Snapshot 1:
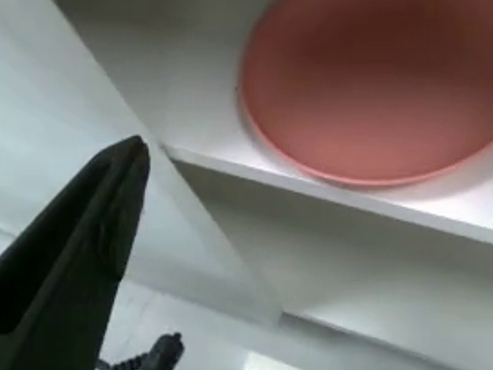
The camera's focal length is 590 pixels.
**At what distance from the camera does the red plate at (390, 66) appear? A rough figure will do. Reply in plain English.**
About 306 millimetres.

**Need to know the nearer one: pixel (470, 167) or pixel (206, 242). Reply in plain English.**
Pixel (470, 167) is closest.

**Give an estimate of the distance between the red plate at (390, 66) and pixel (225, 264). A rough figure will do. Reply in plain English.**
My estimate is 228 millimetres.

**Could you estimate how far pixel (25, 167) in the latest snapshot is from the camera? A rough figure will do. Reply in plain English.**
416 millimetres or so.

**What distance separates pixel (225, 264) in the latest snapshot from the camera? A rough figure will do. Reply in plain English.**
Estimated at 473 millimetres.

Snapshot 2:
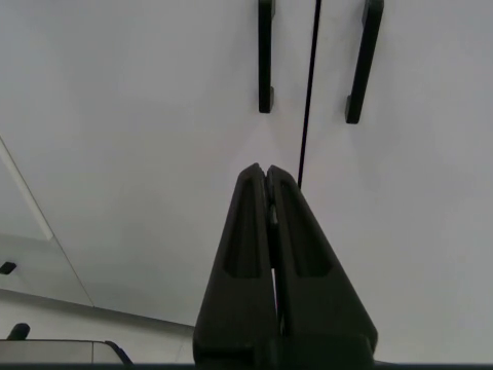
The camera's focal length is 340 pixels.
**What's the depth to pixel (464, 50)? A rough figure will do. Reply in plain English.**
Around 265 millimetres.

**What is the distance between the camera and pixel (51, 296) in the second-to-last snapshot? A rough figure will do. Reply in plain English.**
I'd say 86 millimetres.

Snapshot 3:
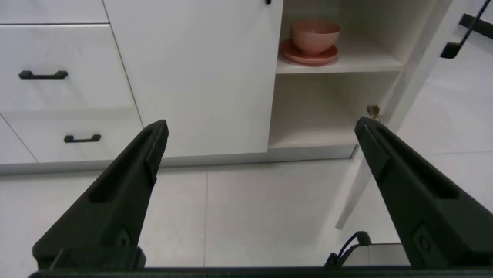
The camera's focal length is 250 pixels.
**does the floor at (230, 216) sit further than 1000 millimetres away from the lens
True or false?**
False.

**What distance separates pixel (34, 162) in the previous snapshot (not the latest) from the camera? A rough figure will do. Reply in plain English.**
Close to 440 millimetres.

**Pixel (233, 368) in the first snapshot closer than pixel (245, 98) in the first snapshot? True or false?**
False.

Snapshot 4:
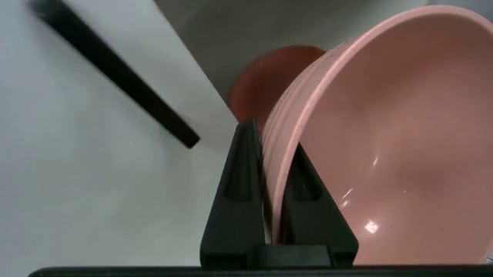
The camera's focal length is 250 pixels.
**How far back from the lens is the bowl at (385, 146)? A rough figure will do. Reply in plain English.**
Roughly 168 millimetres.

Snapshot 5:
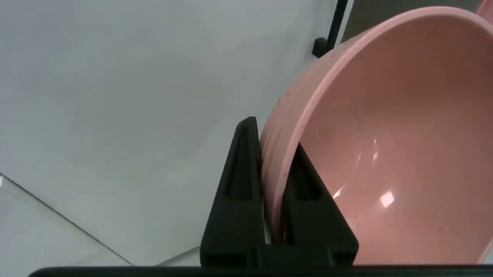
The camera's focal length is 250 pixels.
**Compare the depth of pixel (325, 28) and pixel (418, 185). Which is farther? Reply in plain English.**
pixel (325, 28)

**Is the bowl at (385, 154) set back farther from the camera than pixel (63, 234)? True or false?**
False.

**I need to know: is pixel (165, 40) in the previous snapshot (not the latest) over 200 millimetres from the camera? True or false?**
False.

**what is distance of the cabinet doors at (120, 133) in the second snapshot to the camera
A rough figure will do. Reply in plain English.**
Maybe 386 millimetres.

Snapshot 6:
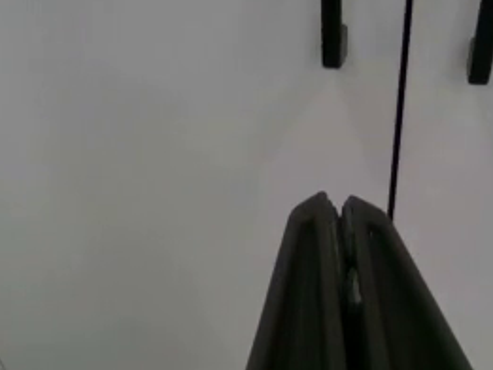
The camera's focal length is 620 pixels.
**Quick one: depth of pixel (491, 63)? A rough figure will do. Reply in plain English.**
That's 318 millimetres.

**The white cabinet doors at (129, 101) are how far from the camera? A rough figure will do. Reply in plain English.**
Somewhere near 422 millimetres.

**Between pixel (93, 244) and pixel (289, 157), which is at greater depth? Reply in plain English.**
The farther one is pixel (93, 244).

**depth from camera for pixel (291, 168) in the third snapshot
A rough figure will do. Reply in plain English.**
Somewhere near 947 millimetres.

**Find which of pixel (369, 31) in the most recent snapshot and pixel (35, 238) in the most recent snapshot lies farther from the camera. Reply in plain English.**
Pixel (35, 238) in the most recent snapshot is deeper.

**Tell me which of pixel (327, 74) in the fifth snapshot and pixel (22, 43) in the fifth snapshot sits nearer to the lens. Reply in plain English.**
I'd say pixel (327, 74) in the fifth snapshot.

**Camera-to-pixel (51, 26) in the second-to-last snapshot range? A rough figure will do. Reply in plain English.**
Maybe 179 millimetres.

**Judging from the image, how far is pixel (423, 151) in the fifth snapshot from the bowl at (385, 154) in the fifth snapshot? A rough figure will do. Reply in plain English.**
I get 23 millimetres.

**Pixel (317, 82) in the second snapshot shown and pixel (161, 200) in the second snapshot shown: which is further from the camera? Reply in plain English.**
Pixel (161, 200) in the second snapshot shown is deeper.

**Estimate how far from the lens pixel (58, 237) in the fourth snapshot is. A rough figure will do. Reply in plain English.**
Around 155 millimetres.

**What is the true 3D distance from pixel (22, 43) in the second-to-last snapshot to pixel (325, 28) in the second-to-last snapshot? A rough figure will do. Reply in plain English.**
Roughly 290 millimetres.

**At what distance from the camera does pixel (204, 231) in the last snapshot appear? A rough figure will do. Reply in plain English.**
I'd say 477 millimetres.

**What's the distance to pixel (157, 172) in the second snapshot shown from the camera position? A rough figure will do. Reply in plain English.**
The camera is 417 millimetres from pixel (157, 172) in the second snapshot shown.

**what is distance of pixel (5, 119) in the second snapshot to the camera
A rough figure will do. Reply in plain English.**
The camera is 399 millimetres from pixel (5, 119) in the second snapshot.

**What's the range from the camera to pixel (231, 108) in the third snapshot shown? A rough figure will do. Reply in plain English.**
I'd estimate 742 millimetres.

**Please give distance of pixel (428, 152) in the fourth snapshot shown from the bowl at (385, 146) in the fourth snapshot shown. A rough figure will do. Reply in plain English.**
That's roughly 24 millimetres.

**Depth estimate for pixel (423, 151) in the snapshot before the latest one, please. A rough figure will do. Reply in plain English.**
Roughly 165 millimetres.

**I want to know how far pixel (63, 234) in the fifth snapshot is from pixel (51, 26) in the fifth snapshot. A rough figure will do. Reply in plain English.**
I'd say 282 millimetres.

